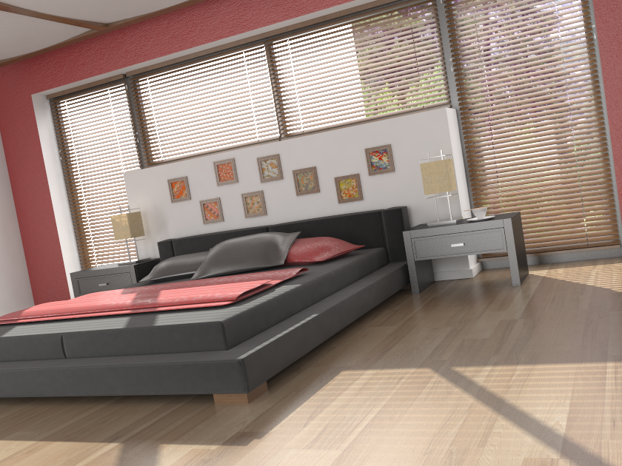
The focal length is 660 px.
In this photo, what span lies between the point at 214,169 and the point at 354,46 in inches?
58.4

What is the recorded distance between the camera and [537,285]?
3.94 meters

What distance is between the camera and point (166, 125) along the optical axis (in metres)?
5.94

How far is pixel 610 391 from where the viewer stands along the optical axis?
6.82 ft

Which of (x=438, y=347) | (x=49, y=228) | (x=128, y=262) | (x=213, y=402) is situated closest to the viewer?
(x=213, y=402)

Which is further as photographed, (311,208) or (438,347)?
(311,208)

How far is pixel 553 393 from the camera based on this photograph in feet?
7.04

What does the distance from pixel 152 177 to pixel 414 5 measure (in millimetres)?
2581

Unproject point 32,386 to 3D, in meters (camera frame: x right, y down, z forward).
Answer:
(-1.29, 0.71, 3.06)

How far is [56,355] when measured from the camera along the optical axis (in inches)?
125

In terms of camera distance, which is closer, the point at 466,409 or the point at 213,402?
the point at 466,409

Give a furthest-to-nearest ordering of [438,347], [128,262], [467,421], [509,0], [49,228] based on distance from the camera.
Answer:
[49,228]
[128,262]
[509,0]
[438,347]
[467,421]

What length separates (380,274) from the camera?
4183mm

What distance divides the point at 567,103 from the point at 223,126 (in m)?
2.76

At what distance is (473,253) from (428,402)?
6.60 ft

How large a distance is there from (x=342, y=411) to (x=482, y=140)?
2941 mm

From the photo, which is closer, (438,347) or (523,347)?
(523,347)

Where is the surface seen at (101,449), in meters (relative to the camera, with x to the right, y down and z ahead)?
(-0.75, 0.77, 2.35)

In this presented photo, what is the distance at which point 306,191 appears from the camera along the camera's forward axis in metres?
5.04

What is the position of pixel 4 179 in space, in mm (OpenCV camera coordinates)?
(-2996, -524, 6477)

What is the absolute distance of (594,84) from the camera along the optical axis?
14.4 feet

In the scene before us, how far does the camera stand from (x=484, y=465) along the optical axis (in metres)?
1.72

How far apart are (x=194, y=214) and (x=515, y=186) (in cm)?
259
